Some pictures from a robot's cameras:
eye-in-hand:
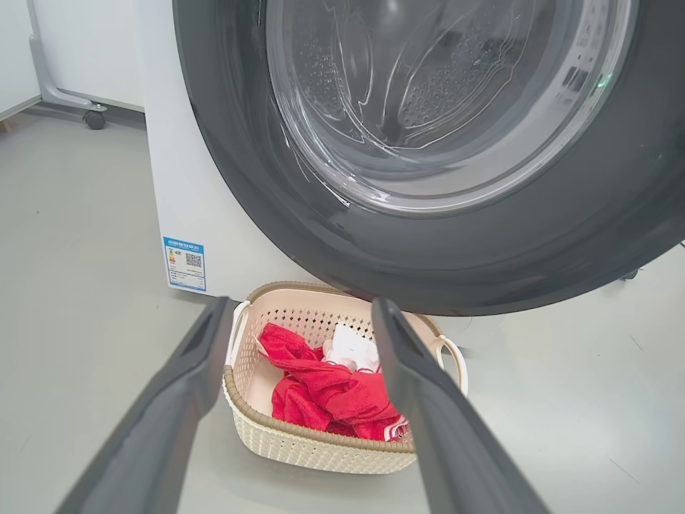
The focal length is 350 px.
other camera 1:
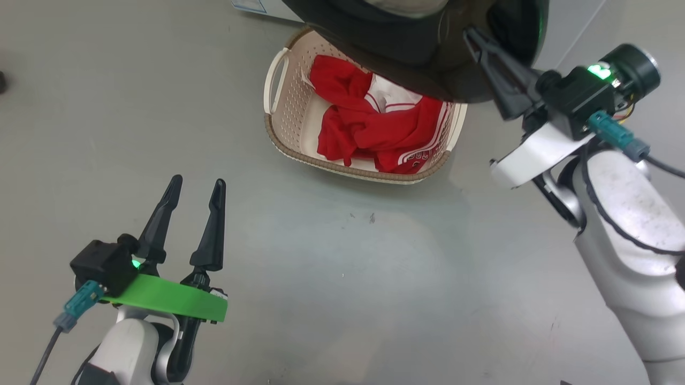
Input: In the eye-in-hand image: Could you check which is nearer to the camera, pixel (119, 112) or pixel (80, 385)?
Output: pixel (80, 385)
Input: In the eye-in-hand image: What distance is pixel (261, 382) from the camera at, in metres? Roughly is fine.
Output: 0.47
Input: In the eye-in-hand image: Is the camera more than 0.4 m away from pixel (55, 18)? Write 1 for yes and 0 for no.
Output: 1
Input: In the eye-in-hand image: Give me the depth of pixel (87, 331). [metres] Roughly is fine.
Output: 0.44
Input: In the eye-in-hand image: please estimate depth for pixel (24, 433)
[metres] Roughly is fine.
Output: 0.33
